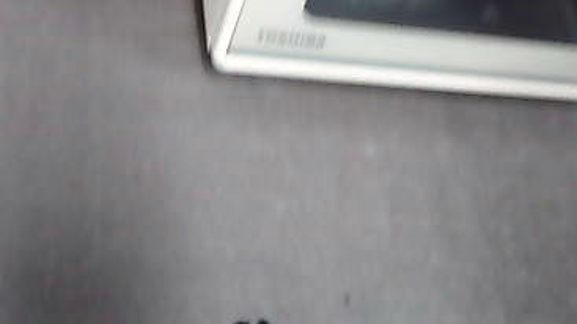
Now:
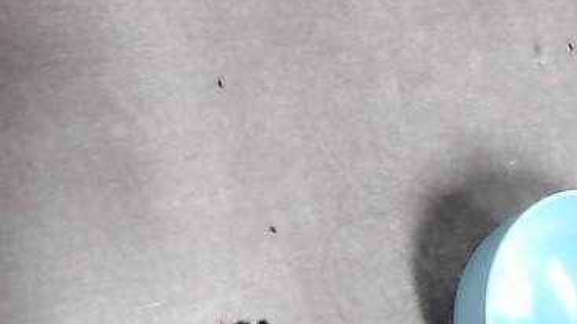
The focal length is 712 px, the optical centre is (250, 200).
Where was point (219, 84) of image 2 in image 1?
[346, 302]
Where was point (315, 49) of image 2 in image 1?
[428, 278]
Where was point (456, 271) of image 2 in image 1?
out of view
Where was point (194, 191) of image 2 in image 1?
out of view
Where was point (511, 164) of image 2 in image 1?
out of view
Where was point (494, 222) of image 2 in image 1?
out of view
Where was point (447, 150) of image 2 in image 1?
out of view
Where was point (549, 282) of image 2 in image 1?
out of view
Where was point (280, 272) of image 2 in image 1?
out of view
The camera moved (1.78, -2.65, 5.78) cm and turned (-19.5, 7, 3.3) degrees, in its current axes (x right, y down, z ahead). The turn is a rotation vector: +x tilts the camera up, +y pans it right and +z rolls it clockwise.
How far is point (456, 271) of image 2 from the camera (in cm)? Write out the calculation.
In image 1: out of view, so can't triangulate
Estimated depth ~ 36.0 cm
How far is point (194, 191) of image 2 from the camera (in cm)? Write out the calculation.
In image 1: out of view, so can't triangulate
Estimated depth ~ 32.0 cm
